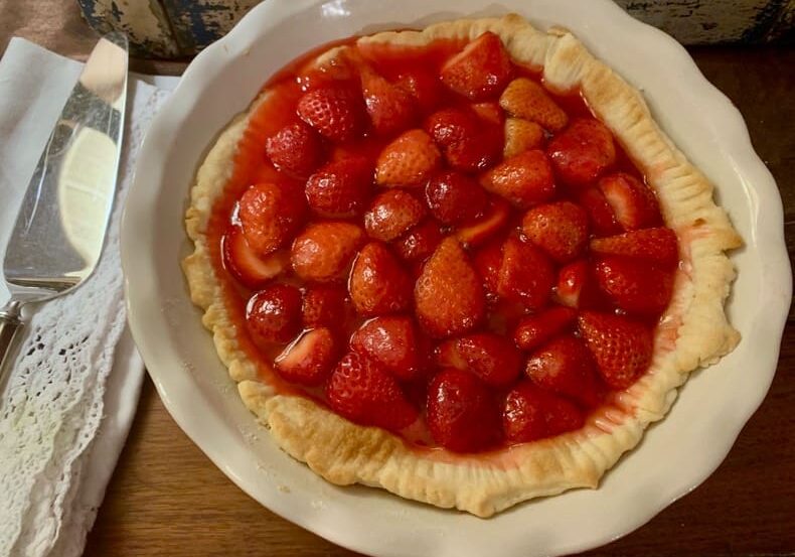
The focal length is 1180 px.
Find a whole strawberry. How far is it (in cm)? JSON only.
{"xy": [368, 394], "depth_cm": 47.0}
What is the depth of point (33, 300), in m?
0.520
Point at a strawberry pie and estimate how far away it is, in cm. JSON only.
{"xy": [457, 261], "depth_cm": 49.1}
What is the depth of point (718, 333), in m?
0.478
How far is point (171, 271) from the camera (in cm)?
49.5
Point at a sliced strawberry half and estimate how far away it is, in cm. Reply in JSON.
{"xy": [449, 292], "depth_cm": 48.3}
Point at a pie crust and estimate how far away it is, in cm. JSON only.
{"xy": [536, 458], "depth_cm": 46.5}
